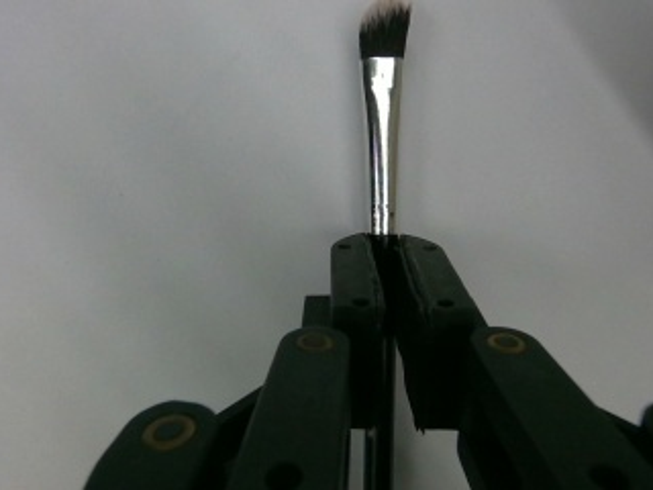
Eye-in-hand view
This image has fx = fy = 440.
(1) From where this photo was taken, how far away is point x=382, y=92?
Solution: Roughly 8.8 centimetres from the viewpoint.
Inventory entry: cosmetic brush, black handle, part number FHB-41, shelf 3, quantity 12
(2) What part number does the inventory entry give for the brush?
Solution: FHB-41
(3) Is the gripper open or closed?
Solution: Closed, around a handle
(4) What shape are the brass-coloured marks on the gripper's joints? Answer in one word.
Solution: Round
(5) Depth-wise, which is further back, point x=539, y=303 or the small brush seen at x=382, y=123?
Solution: Looks like point x=539, y=303.
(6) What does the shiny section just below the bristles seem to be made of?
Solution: Silver-coloured metal
